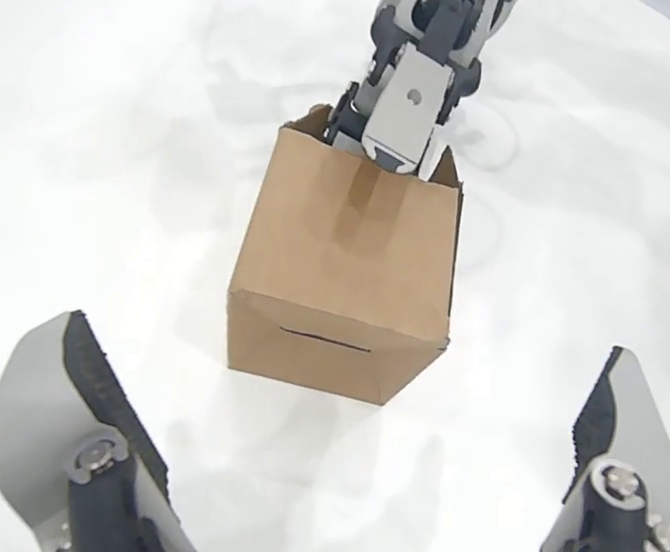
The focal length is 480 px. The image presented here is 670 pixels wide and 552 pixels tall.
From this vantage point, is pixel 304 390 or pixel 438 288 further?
pixel 304 390

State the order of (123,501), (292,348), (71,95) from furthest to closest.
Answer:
(71,95) > (292,348) > (123,501)

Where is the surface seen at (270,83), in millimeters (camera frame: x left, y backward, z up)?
(43, -335, 128)

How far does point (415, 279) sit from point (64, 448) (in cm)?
13.0

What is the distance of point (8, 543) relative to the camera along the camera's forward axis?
0.176m

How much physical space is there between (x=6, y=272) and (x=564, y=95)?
1.425 feet

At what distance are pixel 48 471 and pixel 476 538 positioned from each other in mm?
207

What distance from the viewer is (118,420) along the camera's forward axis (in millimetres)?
86

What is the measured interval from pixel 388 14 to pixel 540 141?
228 millimetres

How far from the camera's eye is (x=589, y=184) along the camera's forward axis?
14.59 inches

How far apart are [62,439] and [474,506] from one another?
0.207 meters

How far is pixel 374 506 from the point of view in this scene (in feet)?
0.702

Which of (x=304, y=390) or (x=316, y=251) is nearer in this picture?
(x=316, y=251)

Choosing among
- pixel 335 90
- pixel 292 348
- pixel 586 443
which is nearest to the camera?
pixel 586 443

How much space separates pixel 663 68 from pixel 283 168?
1.684ft

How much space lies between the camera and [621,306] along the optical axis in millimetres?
316

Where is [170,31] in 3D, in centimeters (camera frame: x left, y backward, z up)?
(10.9, -33.7, 16.2)

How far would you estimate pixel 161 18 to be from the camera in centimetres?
34.0

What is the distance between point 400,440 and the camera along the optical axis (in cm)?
23.3

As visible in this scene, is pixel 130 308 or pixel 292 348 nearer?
pixel 292 348

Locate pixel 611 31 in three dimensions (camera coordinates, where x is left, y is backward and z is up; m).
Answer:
(-0.293, -0.502, 0.261)

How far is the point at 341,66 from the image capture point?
0.362 meters

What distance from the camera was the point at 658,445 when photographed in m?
0.084
